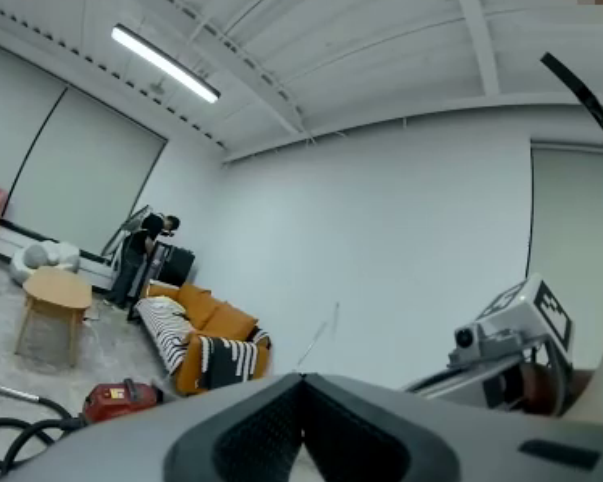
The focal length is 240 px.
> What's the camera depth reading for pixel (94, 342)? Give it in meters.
~1.64 metres.
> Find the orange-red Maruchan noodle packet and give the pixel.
Orange-red Maruchan noodle packet not visible.
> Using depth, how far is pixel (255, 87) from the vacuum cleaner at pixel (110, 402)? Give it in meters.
~2.60 metres.
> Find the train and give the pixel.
Not in the image.
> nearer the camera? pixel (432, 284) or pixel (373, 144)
Pixel (432, 284).
